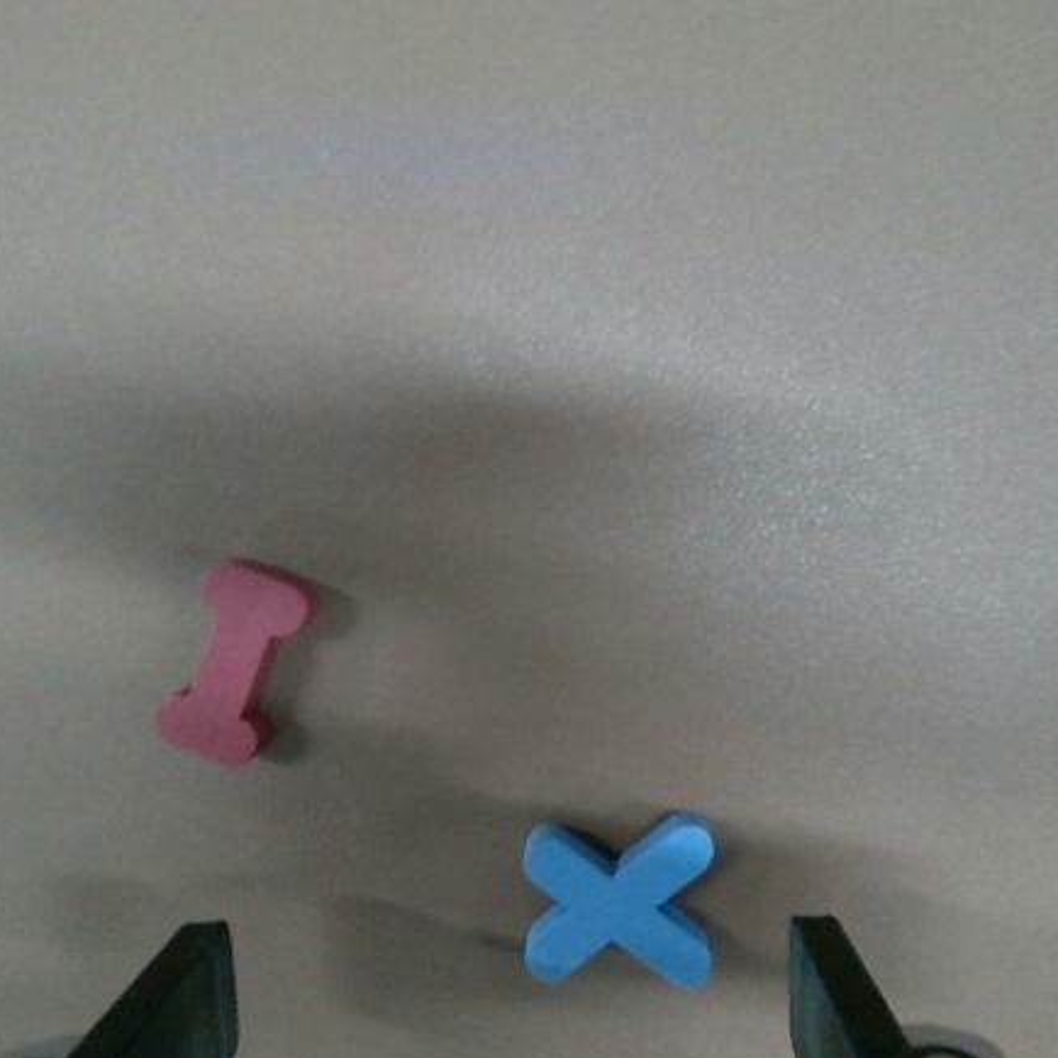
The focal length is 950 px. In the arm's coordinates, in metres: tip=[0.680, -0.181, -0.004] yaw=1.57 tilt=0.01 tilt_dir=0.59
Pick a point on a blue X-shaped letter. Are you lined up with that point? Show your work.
Blue X-shaped letter: at (610, 900)
Spot straight below the gripper: (514, 932)
Error right in the image ≈ 0.016 m
Error up in the image ≈ 0.010 m
Image right, in the arm's axes = (cos(yaw), sin(yaw)) = (cos(1.57), sin(1.57)) = (0.001, 1.000)
Image up, in the arm's axes = (-sin(yaw), cos(yaw)) = (-1.000, 0.001)
Move = error right · image right + error up · image up = 0.016 · (0.001, 1.000) + 0.010 · (-1.000, 0.001) = (-0.010, 0.016) m
New position = tip + move = (0.680, -0.181) + (-0.010, 0.016) = (0.670, -0.165) m
Distance to move = √((-0.010)² + 0.016²) = 0.019 m
Lined up (within 0.02 m)? 0.019 < 0.02, so yes
